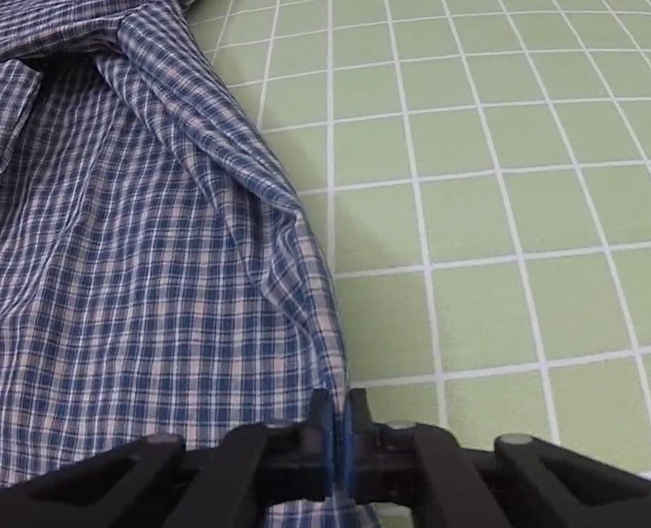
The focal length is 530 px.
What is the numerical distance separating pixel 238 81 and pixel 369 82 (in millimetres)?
80

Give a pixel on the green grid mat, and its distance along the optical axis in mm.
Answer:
[581,173], 221 mm

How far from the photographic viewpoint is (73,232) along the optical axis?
0.244 meters

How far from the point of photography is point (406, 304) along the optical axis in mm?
202

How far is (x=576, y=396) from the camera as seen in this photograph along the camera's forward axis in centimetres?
16.9

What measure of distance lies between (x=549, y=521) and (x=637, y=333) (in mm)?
143

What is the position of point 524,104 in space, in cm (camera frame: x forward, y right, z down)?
(25.2, 10.1, -8.2)

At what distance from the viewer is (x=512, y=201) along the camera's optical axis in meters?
0.220

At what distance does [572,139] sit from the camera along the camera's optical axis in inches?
9.18

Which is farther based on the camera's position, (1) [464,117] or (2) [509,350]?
(1) [464,117]

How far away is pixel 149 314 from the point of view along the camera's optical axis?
0.218m

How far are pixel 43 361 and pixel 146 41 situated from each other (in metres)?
0.186

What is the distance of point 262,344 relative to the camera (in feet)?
0.663

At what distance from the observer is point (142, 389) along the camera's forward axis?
199 millimetres

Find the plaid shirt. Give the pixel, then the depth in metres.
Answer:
(66,231), 0.245 metres

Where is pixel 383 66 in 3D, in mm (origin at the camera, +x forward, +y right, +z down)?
(287, 32, -112)

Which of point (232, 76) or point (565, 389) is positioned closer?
point (565, 389)

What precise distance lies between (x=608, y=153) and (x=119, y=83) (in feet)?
0.894
